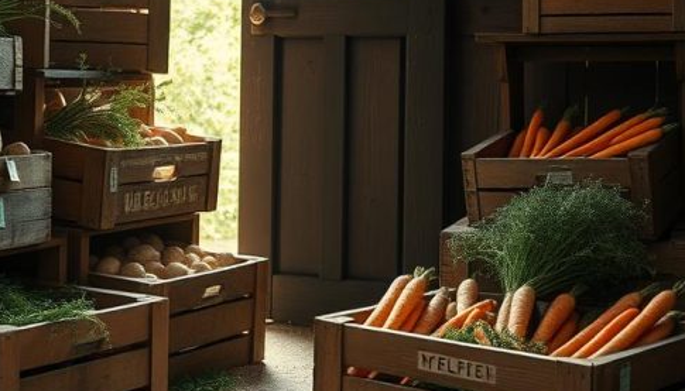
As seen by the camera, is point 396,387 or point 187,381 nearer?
point 396,387

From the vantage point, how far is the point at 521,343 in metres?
3.62

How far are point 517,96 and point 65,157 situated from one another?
1686 millimetres

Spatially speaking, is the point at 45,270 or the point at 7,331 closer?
the point at 7,331

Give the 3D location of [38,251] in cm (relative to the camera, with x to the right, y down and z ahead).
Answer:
(-99, 18, 448)

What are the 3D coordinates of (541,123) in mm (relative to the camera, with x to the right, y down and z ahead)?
(679, -247, 4843)

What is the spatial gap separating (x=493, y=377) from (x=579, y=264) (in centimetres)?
68

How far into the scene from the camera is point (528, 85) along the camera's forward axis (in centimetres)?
546

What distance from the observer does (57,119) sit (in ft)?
15.4

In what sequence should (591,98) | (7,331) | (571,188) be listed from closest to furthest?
(7,331)
(571,188)
(591,98)

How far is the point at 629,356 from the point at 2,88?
6.74 ft

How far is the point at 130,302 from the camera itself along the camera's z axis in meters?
4.17

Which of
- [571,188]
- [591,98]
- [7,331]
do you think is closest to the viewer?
[7,331]

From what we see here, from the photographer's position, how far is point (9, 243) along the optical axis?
13.5 ft

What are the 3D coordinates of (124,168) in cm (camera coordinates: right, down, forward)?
(-73, -9, 465)

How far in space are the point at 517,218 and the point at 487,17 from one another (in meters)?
1.60

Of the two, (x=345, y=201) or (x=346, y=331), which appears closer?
(x=346, y=331)

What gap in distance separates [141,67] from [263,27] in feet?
2.66

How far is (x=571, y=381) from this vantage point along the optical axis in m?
3.38

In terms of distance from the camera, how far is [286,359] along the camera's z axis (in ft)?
17.0

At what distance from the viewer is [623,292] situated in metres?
4.22

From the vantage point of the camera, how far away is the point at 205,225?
914 centimetres

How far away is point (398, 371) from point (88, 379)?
35.5 inches
